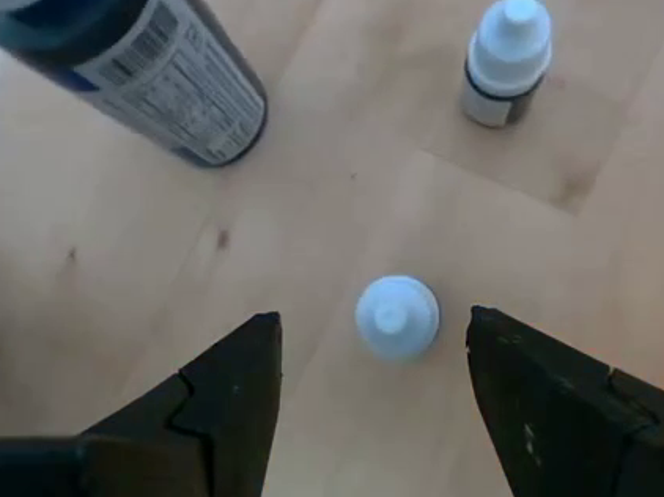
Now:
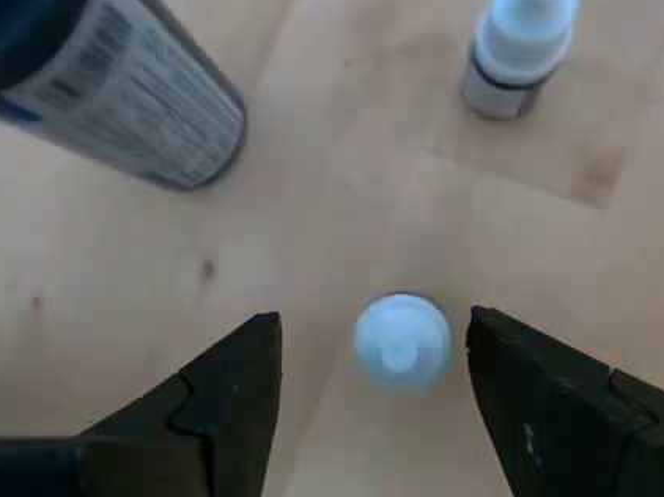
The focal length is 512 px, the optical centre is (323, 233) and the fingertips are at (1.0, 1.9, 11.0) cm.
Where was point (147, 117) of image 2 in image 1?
[183, 98]
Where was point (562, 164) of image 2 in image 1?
[545, 172]
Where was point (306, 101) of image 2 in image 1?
[321, 96]
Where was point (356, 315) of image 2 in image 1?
[353, 293]
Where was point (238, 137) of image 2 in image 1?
[259, 123]
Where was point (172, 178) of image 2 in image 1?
[199, 155]
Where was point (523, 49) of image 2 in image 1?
[506, 67]
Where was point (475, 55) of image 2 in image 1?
[468, 69]
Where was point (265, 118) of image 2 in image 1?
[284, 108]
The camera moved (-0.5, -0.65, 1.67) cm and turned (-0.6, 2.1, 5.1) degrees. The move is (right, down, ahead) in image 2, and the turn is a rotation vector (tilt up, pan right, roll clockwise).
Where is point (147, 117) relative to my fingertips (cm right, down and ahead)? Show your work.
Same point in image 1: (183, 98)
Lens distortion: small
With the camera's turn undone = (183, 98) rotated by (0.6, -2.1, -5.1) degrees = (150, 105)
Parallax in y = 105 - 117 = -12 px
Pixels from centre = 105 - 233 = -128 px
Depth = (focal length * move down - pixels from centre * move ahead) / parallax = (512 * (-0.65) - (-128) * 1.67) / (-12) = (-332.8 - (-213.76)) / (-12) = -119.04 / (-12) = 9.9 cm
Right of the camera = (x - centre x) * depth / focal length = (147 - 323) * 9.9 / 512 = -3.4 cm
Down from the camera = (y - centre y) * depth / focal length = (117 - 233) * 9.9 / 512 = -2.2 cm
From the fingertips = (right, down, depth) - fingertips = (-3.4, -2.2, 9.9) - (1.0, 1.9, 11.0) = (-4.4, -4.1, -1.1) cm
Would the fingertips close on that exact spot? no
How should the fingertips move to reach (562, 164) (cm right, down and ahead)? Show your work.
Same point in image 1: (545, 172)
Lens distortion: small
With the camera's turn undone = (545, 172) rotated by (0.6, -2.1, -5.1) degrees = (517, 149)
Parallax in x = 517 - 562 = -45 px
Pixels from centre = 517 - 323 = 194 px
Depth = (focal length * move right - pixels from centre * move ahead) / parallax = (512 * (-0.5) - 194 * 1.67) / (-45) = (-256 - 323.98) / (-45) = -579.98 / (-45) = 12.9 cm
Right of the camera = (x - centre x) * depth / focal length = (562 - 323) * 12.9 / 512 = 6.0 cm
Down from the camera = (y - centre y) * depth / focal length = (164 - 233) * 12.9 / 512 = -1.7 cm
From the fingertips = (right, down, depth) - fingertips = (6.0, -1.7, 12.9) - (1.0, 1.9, 11.0) = (5.0, -3.6, 1.9) cm
Would the fingertips close on that exact spot? no
